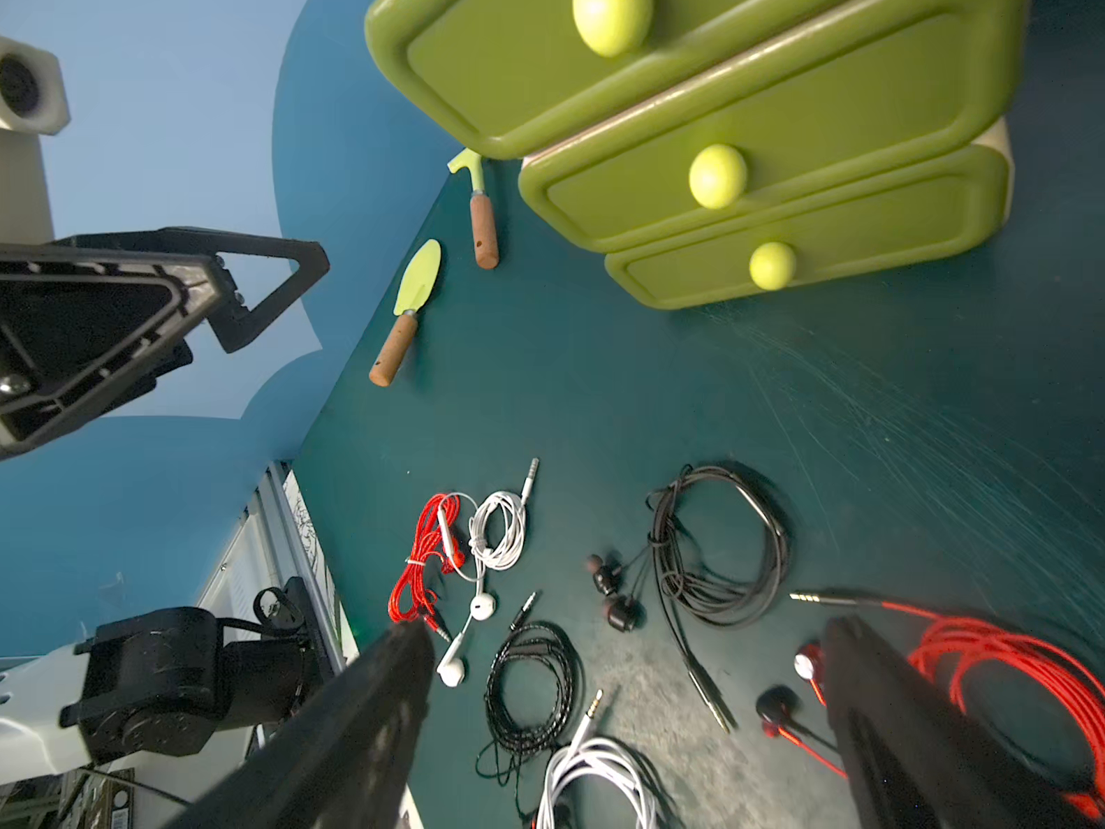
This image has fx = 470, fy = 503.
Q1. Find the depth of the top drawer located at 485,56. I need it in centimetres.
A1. 17.2

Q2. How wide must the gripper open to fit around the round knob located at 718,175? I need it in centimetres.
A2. 2.4

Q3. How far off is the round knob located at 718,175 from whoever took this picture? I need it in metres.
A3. 0.194

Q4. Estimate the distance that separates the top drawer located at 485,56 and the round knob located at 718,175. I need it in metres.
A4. 0.098

